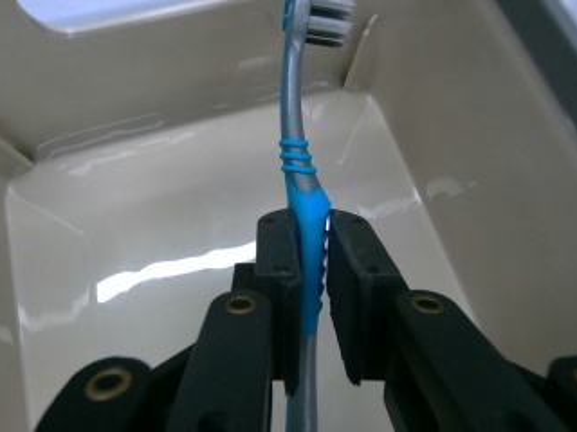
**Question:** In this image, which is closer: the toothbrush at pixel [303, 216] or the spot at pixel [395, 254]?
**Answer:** The toothbrush at pixel [303, 216].

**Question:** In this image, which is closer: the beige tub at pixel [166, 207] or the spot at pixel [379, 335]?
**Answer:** The spot at pixel [379, 335].

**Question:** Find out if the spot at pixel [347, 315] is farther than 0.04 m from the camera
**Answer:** Yes.

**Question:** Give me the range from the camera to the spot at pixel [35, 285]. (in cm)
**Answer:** 15.5 cm.

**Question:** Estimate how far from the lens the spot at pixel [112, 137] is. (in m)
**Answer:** 0.176 m.

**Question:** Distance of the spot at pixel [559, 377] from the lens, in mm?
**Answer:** 54 mm.

